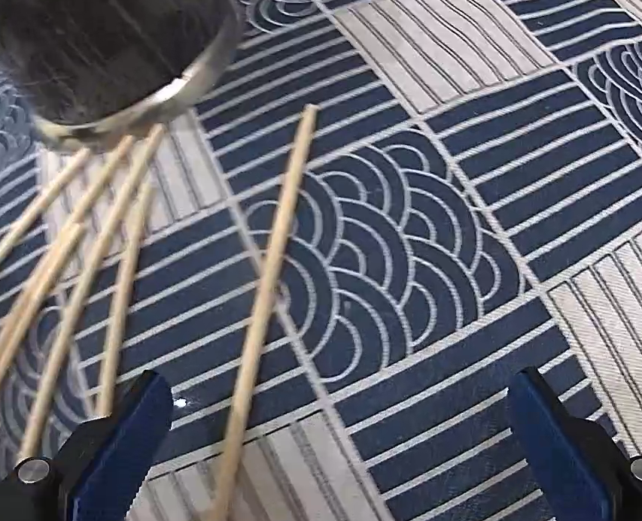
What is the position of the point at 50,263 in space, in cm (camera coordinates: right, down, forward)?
(-10.5, 0.2, 15.8)

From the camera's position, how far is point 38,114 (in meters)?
0.175

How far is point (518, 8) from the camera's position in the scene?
182mm

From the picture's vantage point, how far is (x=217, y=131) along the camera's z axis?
6.80 inches

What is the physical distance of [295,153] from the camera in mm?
161

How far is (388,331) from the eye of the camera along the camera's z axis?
0.136 meters

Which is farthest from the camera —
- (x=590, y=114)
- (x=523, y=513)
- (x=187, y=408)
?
(x=590, y=114)

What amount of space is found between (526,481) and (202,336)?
0.108 meters

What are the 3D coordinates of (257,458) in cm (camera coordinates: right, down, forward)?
(-1.9, 5.8, 12.6)

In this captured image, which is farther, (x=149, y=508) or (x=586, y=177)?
(x=586, y=177)

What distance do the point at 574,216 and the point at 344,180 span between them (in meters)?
0.081

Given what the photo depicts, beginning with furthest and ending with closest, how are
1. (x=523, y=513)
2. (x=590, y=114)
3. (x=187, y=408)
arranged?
(x=590, y=114), (x=187, y=408), (x=523, y=513)

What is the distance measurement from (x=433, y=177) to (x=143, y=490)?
14.1 cm

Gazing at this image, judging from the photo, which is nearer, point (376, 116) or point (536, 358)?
point (536, 358)

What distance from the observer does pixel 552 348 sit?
126mm

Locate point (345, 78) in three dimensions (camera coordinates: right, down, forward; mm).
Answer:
(9, -72, 175)

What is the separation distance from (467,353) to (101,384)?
116mm

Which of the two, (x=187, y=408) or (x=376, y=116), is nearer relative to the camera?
(x=187, y=408)

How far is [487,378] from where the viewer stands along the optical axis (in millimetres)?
126

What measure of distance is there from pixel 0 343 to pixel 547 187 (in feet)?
0.698

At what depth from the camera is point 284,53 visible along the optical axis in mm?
185

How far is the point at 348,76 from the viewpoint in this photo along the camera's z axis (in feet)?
0.575

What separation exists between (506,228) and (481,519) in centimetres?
9.1
